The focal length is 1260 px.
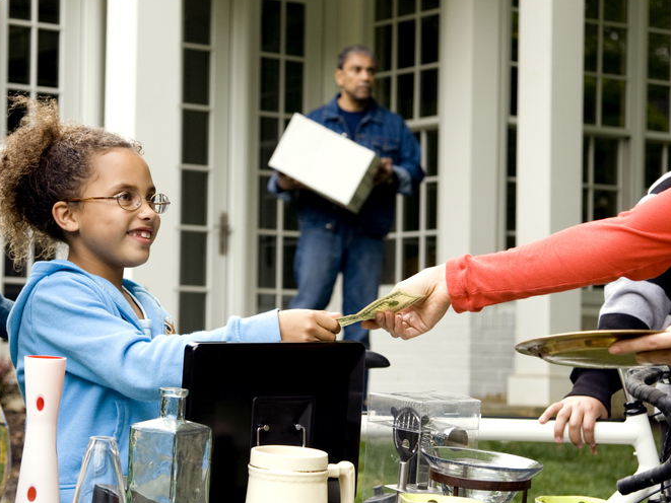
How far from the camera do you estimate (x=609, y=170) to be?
32.4ft

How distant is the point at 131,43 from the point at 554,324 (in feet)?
12.3

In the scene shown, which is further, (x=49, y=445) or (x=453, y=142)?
(x=453, y=142)

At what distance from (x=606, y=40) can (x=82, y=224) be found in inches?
306

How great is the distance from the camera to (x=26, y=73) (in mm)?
7949

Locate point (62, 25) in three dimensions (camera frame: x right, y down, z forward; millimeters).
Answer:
(-1754, -1452, 8034)

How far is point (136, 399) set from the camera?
238cm

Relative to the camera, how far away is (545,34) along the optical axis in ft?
26.0

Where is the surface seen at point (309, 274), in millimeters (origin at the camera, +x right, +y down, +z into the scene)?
(-162, 139, 7653)

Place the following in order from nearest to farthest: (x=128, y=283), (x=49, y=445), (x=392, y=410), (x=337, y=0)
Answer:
(x=49, y=445) < (x=392, y=410) < (x=128, y=283) < (x=337, y=0)

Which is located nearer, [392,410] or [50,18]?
[392,410]

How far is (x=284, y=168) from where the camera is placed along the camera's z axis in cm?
731

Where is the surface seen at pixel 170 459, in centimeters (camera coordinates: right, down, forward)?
(-25, 32, 191)

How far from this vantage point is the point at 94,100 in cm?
803

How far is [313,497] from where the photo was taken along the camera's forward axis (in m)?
1.99

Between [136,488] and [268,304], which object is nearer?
[136,488]

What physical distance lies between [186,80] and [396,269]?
83.0 inches

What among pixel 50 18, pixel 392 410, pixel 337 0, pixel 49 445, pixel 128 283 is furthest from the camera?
pixel 337 0

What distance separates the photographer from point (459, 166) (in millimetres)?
8885

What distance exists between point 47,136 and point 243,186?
6.17 m

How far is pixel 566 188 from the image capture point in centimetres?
800

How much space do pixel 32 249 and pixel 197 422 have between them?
1297mm

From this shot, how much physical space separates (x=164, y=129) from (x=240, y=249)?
11.1ft
